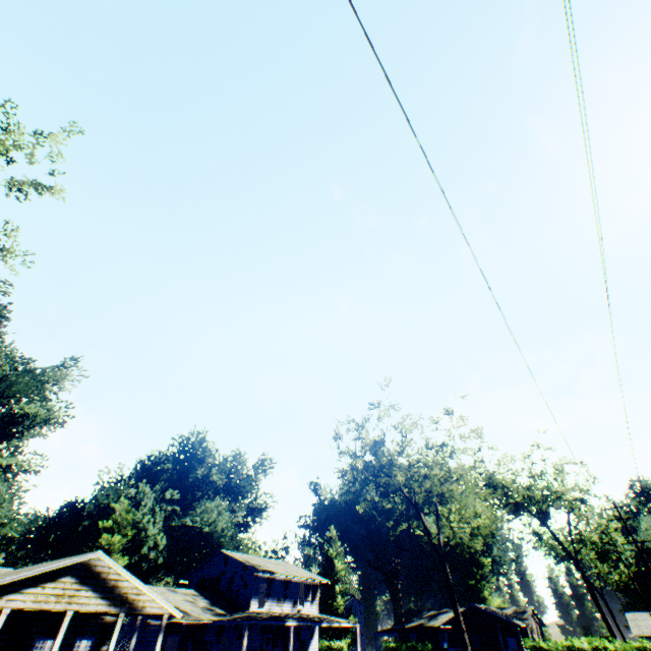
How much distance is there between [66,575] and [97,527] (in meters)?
33.5

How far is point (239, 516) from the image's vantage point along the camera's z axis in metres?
47.5

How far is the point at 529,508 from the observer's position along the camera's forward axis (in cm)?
4962

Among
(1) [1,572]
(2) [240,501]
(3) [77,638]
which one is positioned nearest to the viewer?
(3) [77,638]

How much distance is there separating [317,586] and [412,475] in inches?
776

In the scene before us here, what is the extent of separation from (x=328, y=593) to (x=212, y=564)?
31249mm

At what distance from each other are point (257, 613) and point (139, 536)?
915 inches

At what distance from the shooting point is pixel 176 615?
17.9 meters

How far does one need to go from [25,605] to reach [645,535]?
9642 centimetres

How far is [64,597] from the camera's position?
49.3ft

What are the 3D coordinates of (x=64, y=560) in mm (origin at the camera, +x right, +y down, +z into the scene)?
(-12092, 10914, 15086)

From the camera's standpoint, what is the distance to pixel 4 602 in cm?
1355

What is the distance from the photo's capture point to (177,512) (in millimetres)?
46969

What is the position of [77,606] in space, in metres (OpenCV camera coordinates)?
(-11.61, 13.18, 15.26)

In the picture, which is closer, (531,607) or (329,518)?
(531,607)

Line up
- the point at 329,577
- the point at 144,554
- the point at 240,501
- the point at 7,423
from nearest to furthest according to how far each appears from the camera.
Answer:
the point at 7,423 < the point at 144,554 < the point at 240,501 < the point at 329,577

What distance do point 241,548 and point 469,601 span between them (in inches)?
2031

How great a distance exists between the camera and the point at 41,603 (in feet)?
47.1

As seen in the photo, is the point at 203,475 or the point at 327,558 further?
the point at 327,558

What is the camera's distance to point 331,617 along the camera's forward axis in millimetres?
32875

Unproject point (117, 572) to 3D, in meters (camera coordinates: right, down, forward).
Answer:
(-10.84, 12.86, 16.97)

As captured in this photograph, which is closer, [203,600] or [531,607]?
[203,600]

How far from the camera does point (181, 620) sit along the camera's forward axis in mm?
23812
